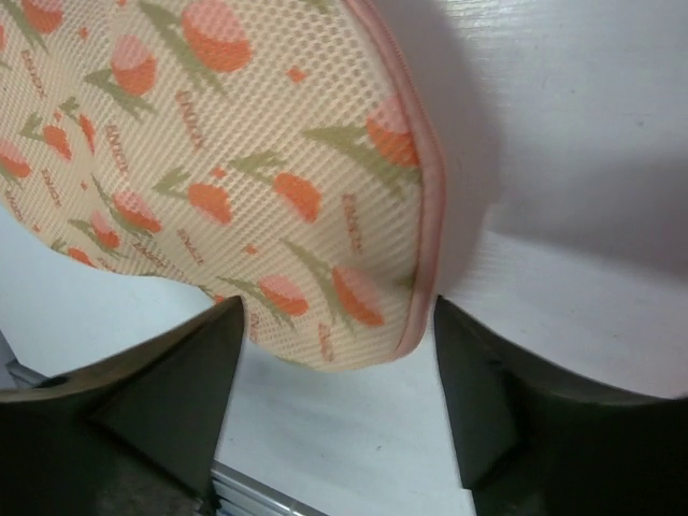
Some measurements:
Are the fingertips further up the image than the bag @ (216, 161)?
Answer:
no
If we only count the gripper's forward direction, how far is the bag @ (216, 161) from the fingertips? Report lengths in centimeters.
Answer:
5.4 centimeters
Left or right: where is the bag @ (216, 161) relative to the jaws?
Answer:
left
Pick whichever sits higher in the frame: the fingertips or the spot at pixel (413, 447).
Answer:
the fingertips
